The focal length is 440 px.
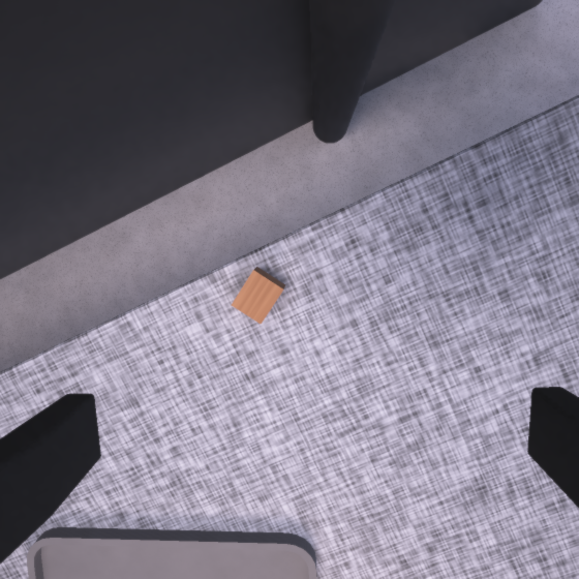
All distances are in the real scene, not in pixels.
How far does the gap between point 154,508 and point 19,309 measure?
1.07 metres

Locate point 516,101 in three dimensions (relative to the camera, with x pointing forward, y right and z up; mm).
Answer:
(1105, 565, 467)

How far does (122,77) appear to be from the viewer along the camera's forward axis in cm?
47.4

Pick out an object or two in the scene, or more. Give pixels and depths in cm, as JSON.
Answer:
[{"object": "block", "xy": [258, 295], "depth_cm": 36.0}]

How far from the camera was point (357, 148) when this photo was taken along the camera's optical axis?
114.4 cm

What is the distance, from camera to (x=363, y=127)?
3.724 feet

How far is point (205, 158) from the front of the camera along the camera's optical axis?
100.0cm

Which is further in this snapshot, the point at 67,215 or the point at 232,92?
the point at 67,215

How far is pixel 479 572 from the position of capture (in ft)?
1.37

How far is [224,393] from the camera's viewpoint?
15.79 inches

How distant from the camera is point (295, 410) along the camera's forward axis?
0.40 meters

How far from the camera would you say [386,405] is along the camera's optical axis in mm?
394

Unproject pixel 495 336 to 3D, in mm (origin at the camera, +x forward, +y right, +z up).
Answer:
(379, 176, -40)

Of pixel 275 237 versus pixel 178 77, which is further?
pixel 275 237

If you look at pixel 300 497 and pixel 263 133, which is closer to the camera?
pixel 300 497

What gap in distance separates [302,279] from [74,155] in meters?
0.44

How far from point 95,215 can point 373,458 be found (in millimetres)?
891

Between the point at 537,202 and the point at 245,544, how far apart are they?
39.2cm
